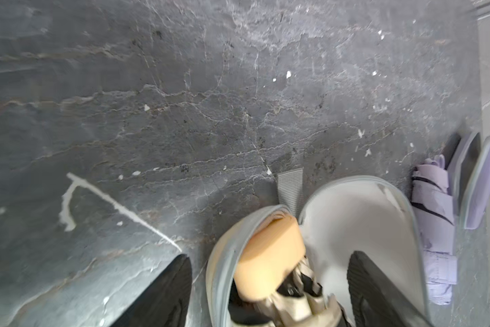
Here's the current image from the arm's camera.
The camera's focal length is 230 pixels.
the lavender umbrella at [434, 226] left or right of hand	Right.
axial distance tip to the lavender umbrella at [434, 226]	14.6 centimeters.
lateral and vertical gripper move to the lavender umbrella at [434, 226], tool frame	Right 20.5 centimeters, then down 13.1 centimeters.
